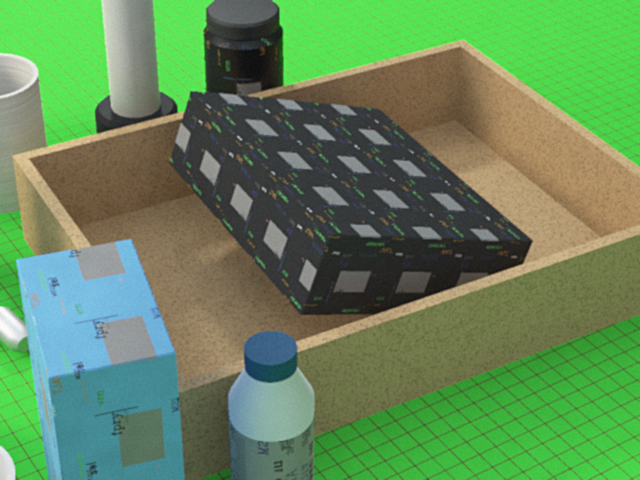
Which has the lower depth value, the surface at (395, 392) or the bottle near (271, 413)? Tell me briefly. the bottle near (271, 413)
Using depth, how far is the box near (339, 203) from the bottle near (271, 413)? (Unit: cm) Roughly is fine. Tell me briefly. Looks like 19 cm.
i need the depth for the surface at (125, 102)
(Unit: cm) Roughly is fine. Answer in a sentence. That's 114 cm.
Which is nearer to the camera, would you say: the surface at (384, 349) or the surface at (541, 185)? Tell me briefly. Going with the surface at (384, 349).
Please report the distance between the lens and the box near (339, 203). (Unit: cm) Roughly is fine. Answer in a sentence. It's roughly 92 cm from the lens.
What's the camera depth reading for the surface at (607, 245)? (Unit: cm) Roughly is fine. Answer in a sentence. The surface at (607, 245) sits about 94 cm away.
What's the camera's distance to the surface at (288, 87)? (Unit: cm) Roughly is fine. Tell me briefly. Somewhere near 111 cm.
